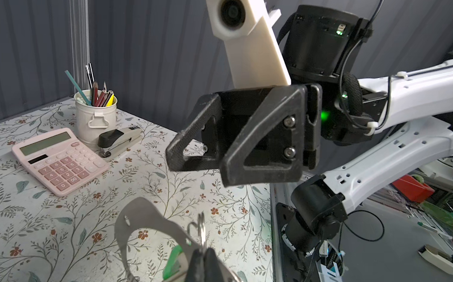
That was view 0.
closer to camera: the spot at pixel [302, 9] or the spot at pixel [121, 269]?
Pretty sure it's the spot at pixel [302, 9].
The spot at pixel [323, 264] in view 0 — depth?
Roughly 17.5in from the viewpoint.
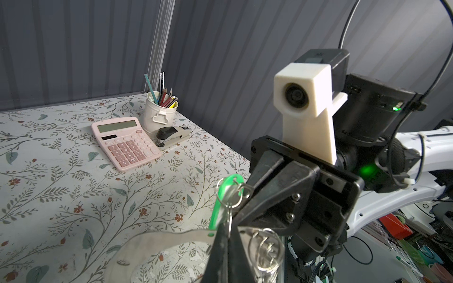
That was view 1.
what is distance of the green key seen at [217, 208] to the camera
About 4.5in from the camera.
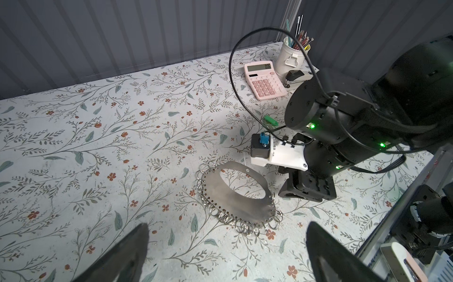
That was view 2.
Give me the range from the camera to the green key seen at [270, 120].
Close to 18.8in.
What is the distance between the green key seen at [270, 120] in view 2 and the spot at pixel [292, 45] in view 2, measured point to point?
My estimate is 10.9in.
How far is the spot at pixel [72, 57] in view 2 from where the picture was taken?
Looks like 17.4in.
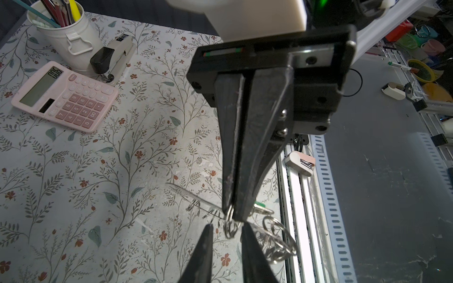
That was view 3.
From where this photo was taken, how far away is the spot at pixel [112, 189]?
Around 12.3in.
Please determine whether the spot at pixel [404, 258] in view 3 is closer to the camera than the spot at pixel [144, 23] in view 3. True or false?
true
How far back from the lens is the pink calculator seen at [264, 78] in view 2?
Roughly 22.3in from the viewpoint.
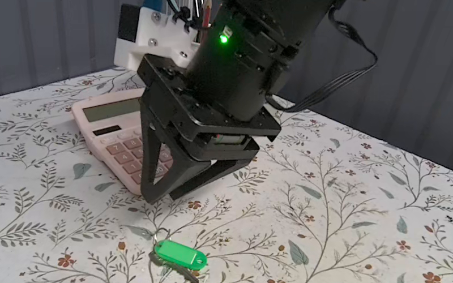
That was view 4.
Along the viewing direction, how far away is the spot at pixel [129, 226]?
About 14.2in.
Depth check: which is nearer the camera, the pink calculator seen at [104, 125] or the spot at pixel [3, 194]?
Should be the spot at pixel [3, 194].
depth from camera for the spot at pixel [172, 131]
Depth: 10.2in.
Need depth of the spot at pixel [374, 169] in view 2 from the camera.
The camera is 17.1in from the spot at pixel [374, 169] in view 2.
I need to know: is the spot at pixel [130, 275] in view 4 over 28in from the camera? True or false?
false
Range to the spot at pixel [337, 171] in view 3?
About 15.7in.
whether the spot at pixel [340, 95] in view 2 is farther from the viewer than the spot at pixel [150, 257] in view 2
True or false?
false
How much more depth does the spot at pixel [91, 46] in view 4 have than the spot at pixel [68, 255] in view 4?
14.5in farther.
